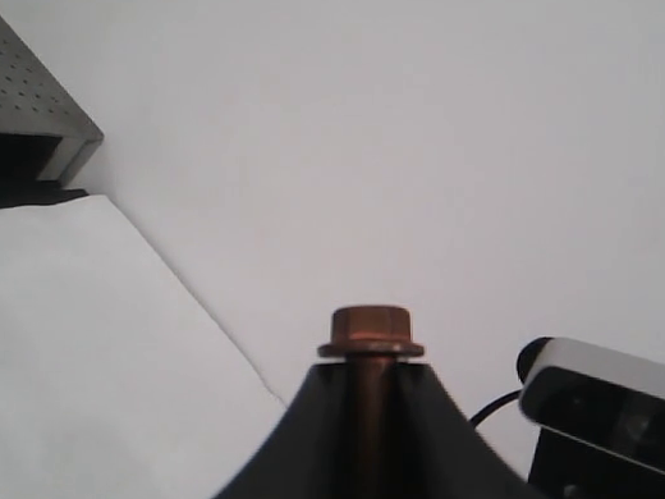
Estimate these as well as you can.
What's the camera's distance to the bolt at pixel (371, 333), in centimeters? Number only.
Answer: 11.4
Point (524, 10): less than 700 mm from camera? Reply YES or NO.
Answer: YES
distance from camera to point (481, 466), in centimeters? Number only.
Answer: 8.0
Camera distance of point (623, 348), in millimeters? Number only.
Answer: 576
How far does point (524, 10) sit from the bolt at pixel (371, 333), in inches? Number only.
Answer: 20.8
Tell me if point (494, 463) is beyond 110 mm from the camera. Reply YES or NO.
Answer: NO
